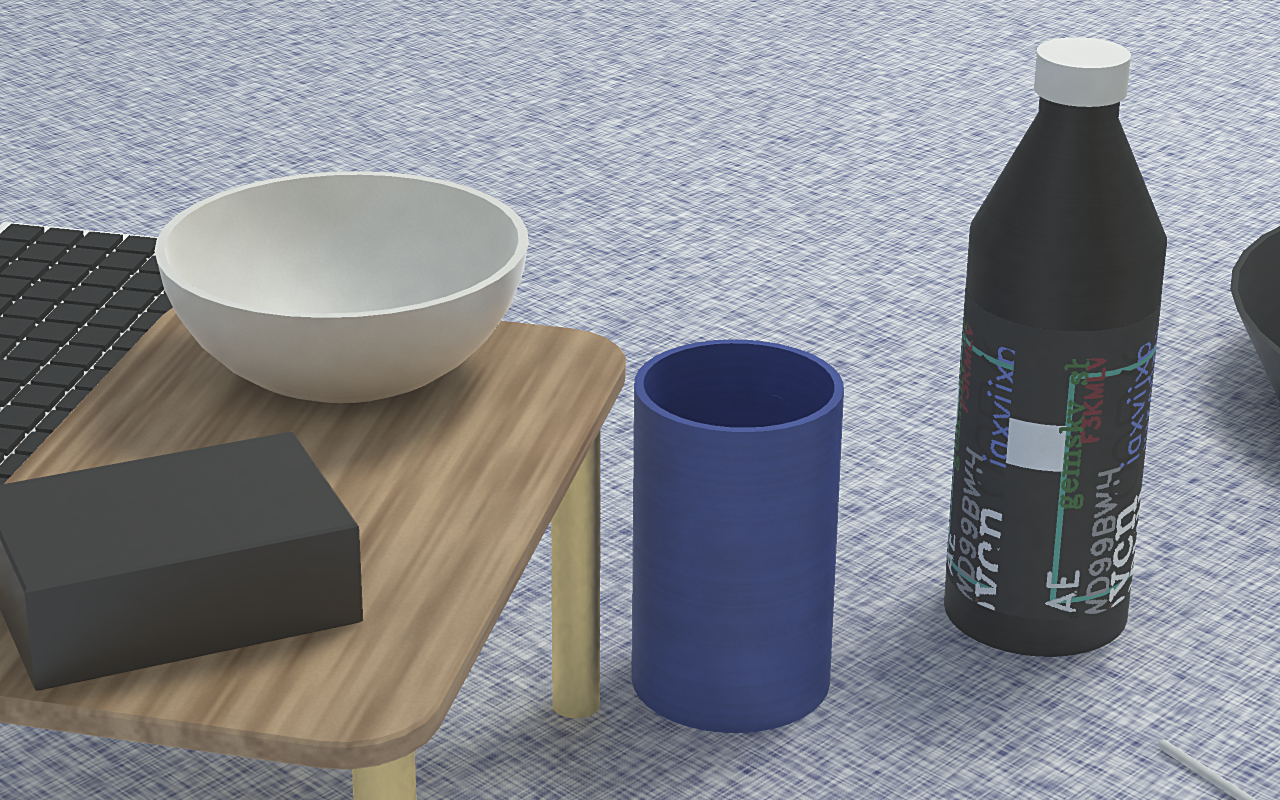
The bottle at [1056, 372] lies at roughly 87.7 cm from the camera.
From the viewpoint of this photo, the box at [174, 559] is 66.7 cm away.
Of the pair the mug at [734, 533] and the spot at pixel [322, 16], the one farther out is the spot at pixel [322, 16].
From where the picture was taken, the bowl at [343, 269] is about 86.3 cm away.
The additional distance from the camera to the spot at pixel [1279, 13], beyond the spot at pixel [887, 542], is 56.3 cm.
The distance from the bowl at [343, 269] to the box at [174, 559] is 21.4 cm.
From the camera's viewpoint, the closer of the spot at pixel [113, 325] and the spot at pixel [179, 643] is the spot at pixel [179, 643].
